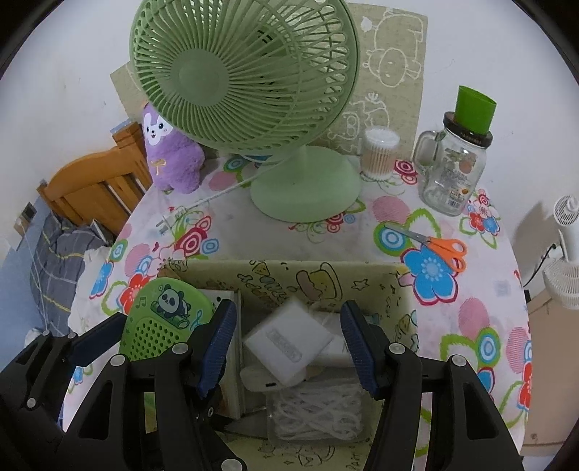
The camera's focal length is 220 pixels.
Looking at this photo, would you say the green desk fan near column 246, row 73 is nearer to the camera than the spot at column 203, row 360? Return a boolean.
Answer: false
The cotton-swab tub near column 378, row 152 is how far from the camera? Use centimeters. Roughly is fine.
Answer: The camera is 29 centimeters from the cotton-swab tub near column 378, row 152.
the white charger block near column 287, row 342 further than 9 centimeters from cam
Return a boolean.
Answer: true
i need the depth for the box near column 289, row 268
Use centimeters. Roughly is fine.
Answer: Maybe 15 centimeters.
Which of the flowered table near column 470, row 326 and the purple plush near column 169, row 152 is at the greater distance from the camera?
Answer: I think the purple plush.
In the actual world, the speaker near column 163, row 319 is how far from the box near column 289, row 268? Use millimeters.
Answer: Estimated: 92 millimeters.
